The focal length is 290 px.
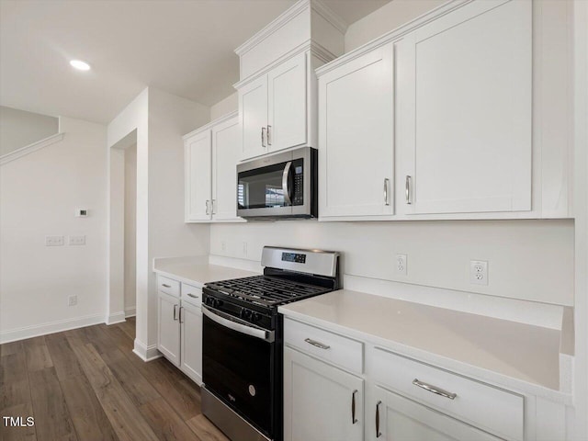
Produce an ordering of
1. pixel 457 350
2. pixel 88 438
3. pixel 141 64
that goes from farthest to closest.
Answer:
pixel 141 64 → pixel 88 438 → pixel 457 350

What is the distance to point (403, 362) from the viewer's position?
43.3 inches

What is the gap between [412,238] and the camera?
5.47 ft

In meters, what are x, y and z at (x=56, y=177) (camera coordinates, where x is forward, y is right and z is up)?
(3.71, -3.01, 0.54)

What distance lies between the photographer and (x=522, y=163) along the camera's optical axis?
1089mm

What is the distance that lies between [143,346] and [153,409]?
0.96 meters

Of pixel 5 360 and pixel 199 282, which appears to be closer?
pixel 199 282

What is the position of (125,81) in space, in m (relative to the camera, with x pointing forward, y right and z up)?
(2.84, -1.63, 1.35)

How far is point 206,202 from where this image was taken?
2.84m

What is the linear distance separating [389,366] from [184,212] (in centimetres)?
266

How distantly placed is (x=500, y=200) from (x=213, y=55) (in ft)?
7.68

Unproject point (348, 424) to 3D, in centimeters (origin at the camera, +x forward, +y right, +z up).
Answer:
(126, 24, -88)

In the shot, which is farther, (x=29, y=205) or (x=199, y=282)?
(x=29, y=205)

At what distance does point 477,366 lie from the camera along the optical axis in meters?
0.92

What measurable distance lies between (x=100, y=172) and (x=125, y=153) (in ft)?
1.36

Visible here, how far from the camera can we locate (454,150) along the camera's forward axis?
126cm

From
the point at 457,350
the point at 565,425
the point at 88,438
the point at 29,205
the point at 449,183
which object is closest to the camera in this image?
the point at 565,425

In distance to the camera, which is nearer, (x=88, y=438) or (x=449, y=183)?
(x=449, y=183)

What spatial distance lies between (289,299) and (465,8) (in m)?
1.59

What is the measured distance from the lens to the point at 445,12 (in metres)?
1.28

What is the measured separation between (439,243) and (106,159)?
4363 millimetres

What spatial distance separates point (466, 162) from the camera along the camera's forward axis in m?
1.23

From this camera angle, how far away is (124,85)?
2938 mm
